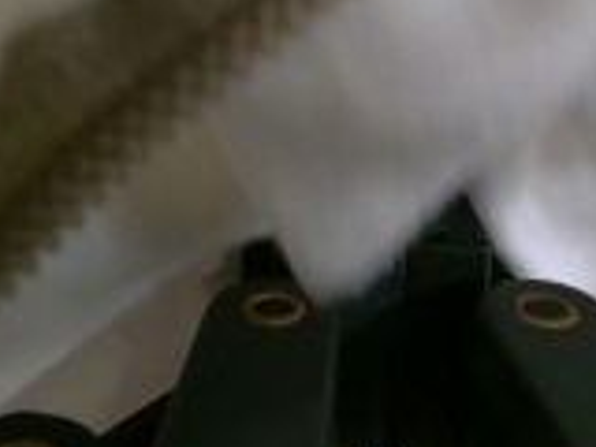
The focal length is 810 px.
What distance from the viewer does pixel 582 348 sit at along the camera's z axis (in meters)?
0.07

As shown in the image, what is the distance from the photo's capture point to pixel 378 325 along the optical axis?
0.273 ft

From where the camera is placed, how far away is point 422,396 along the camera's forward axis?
86 millimetres

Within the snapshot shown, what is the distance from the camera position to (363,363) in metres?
0.08
